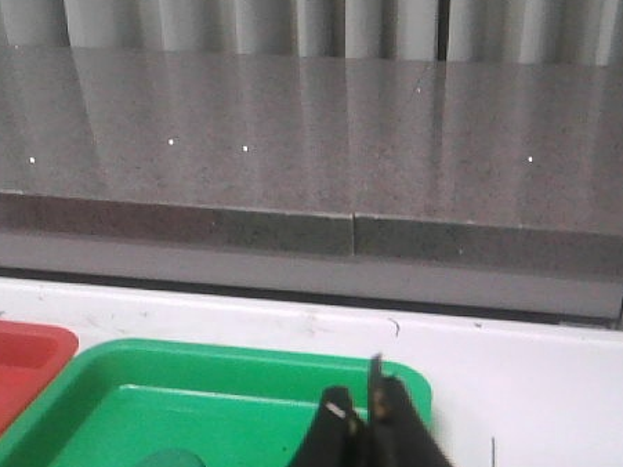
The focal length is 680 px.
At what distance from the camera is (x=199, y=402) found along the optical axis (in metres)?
0.496

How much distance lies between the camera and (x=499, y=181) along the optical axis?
0.623 m

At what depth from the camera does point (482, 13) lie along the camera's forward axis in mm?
1108

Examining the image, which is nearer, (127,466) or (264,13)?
(127,466)

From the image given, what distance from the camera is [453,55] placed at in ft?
3.736

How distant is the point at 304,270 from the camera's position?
612 mm

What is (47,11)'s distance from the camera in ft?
4.258

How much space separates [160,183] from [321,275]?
173mm

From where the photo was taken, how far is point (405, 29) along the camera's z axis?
3.737 feet

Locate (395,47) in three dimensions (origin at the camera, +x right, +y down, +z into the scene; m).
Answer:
(0.145, -0.318, 1.169)

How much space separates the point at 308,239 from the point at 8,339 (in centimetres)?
24.5

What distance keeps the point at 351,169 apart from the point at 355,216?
11.1cm

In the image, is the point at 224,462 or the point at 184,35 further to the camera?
the point at 184,35

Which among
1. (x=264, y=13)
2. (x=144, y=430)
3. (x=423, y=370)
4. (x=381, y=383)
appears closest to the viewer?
(x=381, y=383)

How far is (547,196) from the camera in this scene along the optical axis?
23.19 inches

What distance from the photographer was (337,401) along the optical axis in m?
0.104

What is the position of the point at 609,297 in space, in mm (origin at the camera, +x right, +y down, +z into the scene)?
(249, 54, 556)

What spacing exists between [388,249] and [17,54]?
898mm

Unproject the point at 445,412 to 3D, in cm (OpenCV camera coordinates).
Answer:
(9.6, 12.8, 47.8)

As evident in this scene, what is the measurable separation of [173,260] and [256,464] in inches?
9.98

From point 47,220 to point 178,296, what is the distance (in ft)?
0.445

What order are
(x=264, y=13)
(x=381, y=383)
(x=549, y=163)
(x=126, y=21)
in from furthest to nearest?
(x=126, y=21) > (x=264, y=13) > (x=549, y=163) > (x=381, y=383)

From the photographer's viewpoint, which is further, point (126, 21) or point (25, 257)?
point (126, 21)
